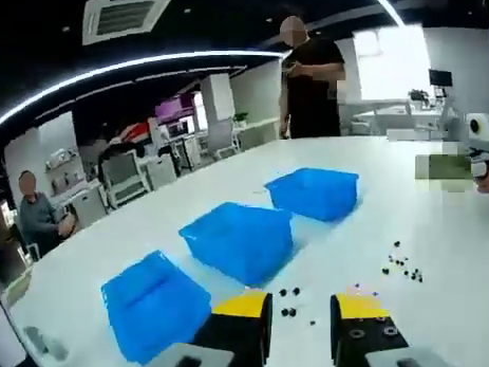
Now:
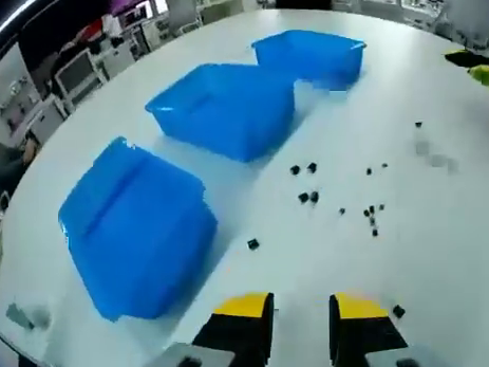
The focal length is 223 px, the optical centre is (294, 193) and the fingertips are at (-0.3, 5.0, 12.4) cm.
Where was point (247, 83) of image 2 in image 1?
[258, 220]
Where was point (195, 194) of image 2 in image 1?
[205, 303]
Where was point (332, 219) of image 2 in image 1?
[306, 327]
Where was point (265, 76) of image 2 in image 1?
[270, 215]
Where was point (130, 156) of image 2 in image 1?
[163, 266]
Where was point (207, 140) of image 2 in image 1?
[222, 263]
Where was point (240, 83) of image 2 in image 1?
[251, 221]
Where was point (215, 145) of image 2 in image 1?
[228, 268]
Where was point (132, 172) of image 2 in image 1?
[164, 279]
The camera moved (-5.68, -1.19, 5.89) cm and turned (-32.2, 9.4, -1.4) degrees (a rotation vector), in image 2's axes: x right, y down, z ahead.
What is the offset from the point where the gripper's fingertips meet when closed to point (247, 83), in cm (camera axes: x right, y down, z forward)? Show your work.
Same point in image 1: (258, 220)
Lens distortion: too large to triangulate
Depth by eye ≈ 27.2 cm
Right of the camera ≈ -6.3 cm
Down from the camera ≈ -15.1 cm
Offset = (right, down, depth) - fingertips = (-6.3, -15.1, 27.2) - (-0.3, 5.0, 12.4) = (-6.0, -20.1, 14.8) cm
Is that point where the fingertips would close? no
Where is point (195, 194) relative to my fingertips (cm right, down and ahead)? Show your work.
Same point in image 1: (205, 303)
Lens distortion: too large to triangulate
Depth by eye ≈ 13.8 cm
Right of the camera ≈ -6.5 cm
Down from the camera ≈ 0.0 cm
Offset = (right, down, depth) - fingertips = (-6.5, 0.0, 13.8) - (-0.3, 5.0, 12.4) = (-6.2, -5.0, 1.4) cm
Is that point where the fingertips would close? no
